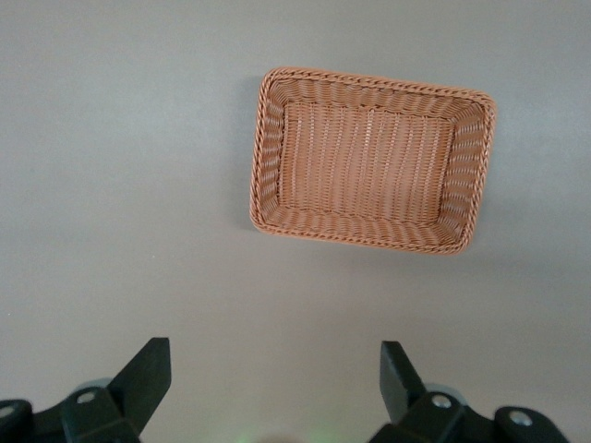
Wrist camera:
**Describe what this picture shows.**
A rectangular woven orange-brown basket sits on a plain pale grey surface, with two black gripper fingers reaching in from the bottom edge.

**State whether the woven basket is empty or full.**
Empty

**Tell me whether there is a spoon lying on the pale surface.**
No, there isn't.

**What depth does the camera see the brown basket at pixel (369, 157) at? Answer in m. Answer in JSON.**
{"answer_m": 0.590}

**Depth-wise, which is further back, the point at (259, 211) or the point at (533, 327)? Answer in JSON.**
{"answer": "point at (533, 327)"}

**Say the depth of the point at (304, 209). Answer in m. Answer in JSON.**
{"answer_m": 0.609}

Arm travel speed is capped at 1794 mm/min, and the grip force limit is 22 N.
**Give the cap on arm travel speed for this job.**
1794 mm/min

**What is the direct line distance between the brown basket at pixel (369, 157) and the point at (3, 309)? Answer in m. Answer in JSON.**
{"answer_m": 0.721}

